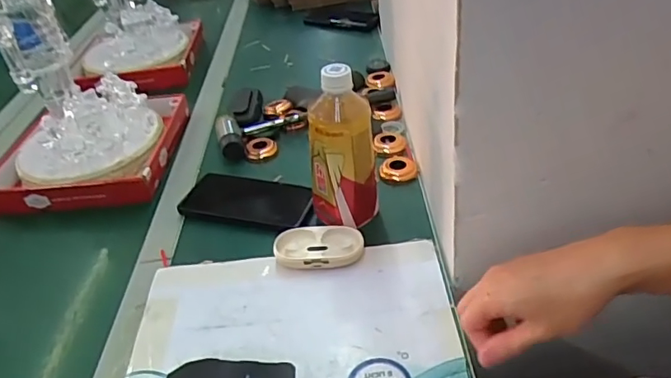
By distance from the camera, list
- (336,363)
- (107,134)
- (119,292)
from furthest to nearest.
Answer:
(107,134), (119,292), (336,363)

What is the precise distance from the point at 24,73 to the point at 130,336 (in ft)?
1.223

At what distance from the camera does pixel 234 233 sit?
2.065 ft

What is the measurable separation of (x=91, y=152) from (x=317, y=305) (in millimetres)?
414

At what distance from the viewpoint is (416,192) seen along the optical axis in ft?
2.197

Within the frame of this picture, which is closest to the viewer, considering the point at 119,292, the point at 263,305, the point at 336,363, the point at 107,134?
the point at 336,363

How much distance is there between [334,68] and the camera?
20.78 inches

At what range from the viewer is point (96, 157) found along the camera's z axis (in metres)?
0.742

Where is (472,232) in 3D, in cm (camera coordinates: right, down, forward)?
(12.9, 4.1, 50.0)

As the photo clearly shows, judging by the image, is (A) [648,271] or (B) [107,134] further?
(B) [107,134]

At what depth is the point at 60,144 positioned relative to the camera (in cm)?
70.4

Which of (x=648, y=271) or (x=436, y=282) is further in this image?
(x=436, y=282)

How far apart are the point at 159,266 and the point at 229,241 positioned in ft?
0.273

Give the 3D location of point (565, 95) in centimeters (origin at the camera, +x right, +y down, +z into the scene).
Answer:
(18.2, -7.4, 42.3)

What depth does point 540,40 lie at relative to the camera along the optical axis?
0.392 meters

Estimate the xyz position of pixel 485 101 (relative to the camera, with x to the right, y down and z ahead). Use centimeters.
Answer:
(11.8, -6.9, 41.9)

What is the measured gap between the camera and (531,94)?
0.420 m

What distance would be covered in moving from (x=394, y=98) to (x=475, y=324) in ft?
1.532

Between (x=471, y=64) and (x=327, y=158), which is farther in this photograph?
(x=327, y=158)

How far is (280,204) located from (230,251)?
86mm

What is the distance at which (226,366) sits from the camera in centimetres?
49.0

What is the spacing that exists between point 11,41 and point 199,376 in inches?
18.59

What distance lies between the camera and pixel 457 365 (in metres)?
0.461
